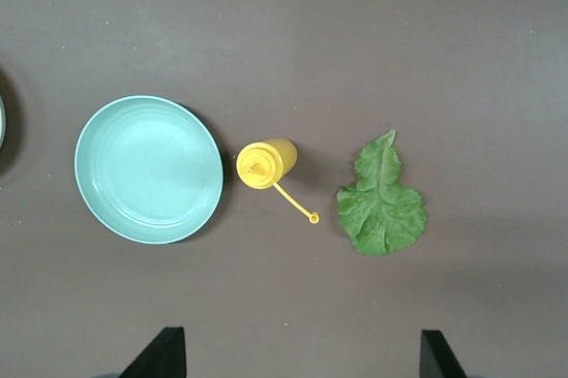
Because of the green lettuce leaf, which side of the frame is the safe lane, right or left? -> left
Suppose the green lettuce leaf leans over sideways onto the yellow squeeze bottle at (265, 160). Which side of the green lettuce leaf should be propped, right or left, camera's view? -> left
